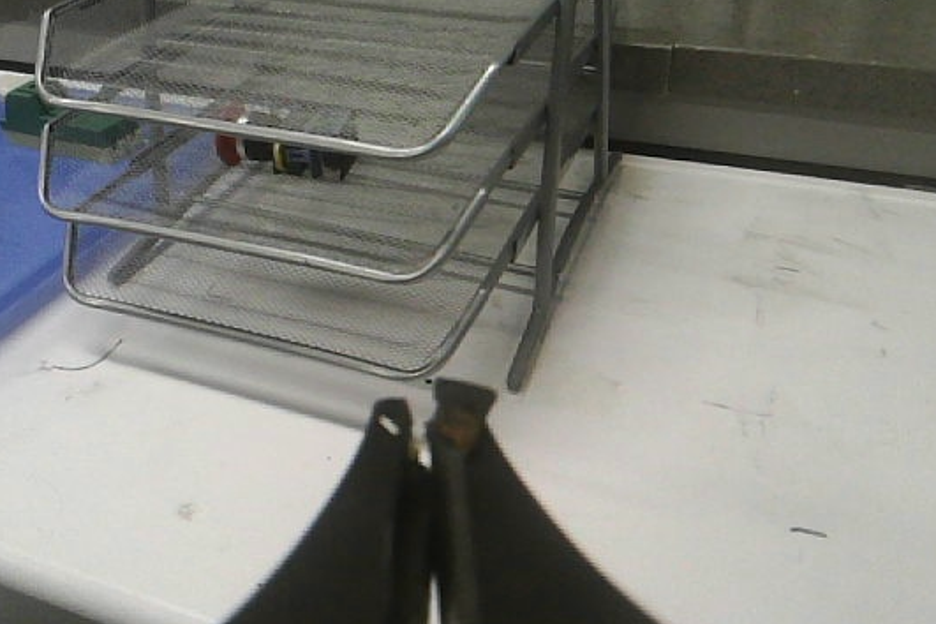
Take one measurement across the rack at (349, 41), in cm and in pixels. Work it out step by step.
True size ≈ 36.0 cm
Opposite edges: (37, 76), (606, 112)
Size in the image = sqrt((606 - 37)^2 + (112 - 76)^2) = 570 px
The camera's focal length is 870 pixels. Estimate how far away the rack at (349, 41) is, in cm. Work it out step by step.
Depth = focal length * true size / size in the image = 870 * 36.0 / 570 = 54.9 cm
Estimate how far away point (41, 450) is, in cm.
45.4
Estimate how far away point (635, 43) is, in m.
0.659
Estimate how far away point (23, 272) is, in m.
0.542
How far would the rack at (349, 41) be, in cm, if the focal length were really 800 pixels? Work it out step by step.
Depth = focal length * true size / size in the image = 800 * 36.0 / 570 = 50.5 cm
